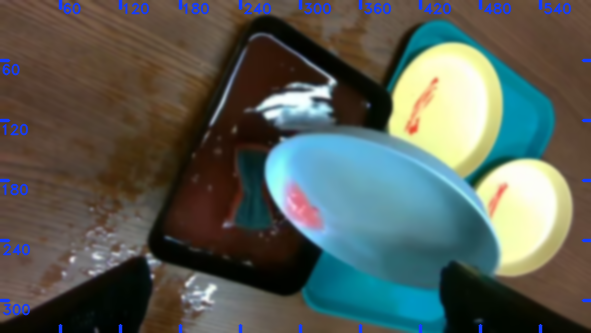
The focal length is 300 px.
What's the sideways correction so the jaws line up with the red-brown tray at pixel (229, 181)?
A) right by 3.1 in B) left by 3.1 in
B)
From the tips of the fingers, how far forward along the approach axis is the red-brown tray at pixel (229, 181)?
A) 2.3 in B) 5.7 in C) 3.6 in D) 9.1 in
D)
